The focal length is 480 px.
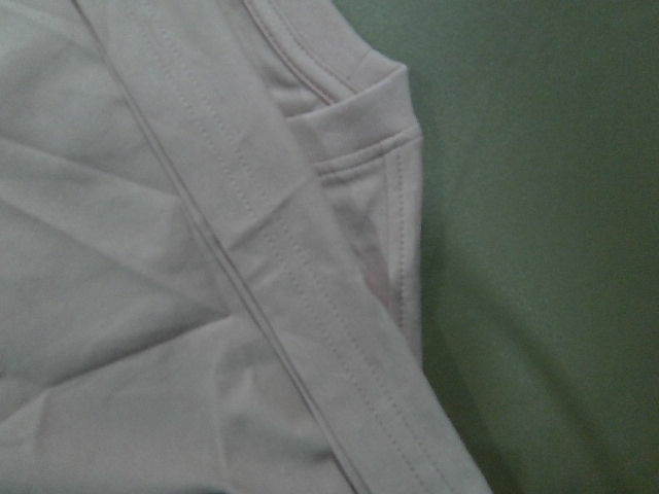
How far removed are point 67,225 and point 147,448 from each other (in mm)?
72

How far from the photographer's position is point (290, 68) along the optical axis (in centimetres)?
15.2

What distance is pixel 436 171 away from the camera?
0.152 meters

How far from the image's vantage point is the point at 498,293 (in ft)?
0.492

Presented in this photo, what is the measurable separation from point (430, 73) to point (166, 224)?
0.318ft

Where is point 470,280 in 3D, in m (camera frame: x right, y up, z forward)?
(0.044, -0.011, 0.150)

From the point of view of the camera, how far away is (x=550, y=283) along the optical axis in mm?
151

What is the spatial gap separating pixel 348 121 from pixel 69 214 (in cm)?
9.1

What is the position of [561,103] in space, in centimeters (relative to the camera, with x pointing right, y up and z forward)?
(7.5, 4.6, 15.4)

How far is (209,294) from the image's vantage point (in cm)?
14.6

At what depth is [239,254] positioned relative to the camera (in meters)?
0.147

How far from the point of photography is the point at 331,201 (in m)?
0.150

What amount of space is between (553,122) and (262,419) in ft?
0.431

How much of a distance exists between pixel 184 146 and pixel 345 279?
6.5 cm

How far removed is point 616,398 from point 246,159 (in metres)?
0.138

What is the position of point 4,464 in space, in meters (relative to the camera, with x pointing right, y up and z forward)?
(-0.098, -0.066, 0.142)

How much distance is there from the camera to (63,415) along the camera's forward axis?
14.3 cm

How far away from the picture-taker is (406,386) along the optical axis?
146 millimetres
